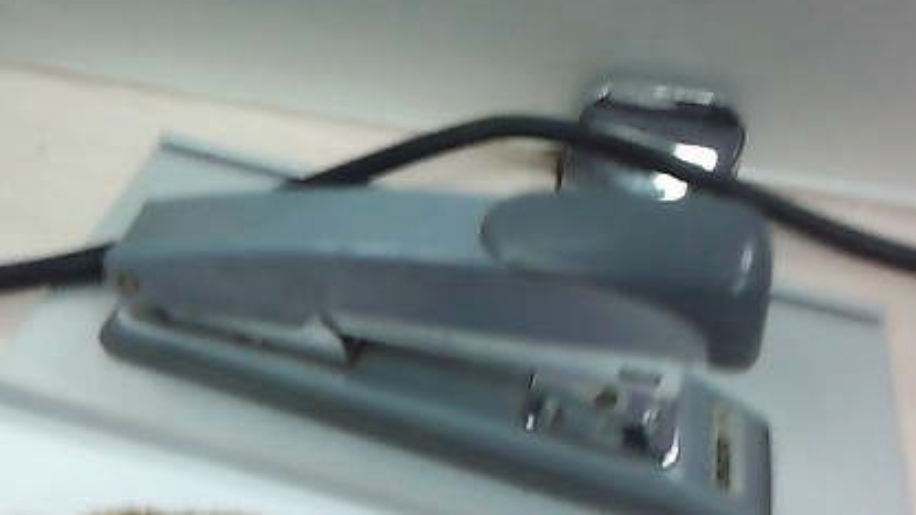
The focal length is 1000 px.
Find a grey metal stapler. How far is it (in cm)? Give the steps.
Position in the image: (522, 337)
Opposite edges: (150, 202), (697, 364)
Size in pixels = sqrt((697 - 150)^2 + (364 - 202)^2) = 570 px
True size ≈ 10.8 cm
Distance from the camera = focal length * true size / size in pixels = 1000 * 10.8 / 570 = 18.9 cm
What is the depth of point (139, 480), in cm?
19.0
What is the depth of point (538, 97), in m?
0.267
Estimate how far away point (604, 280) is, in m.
0.162
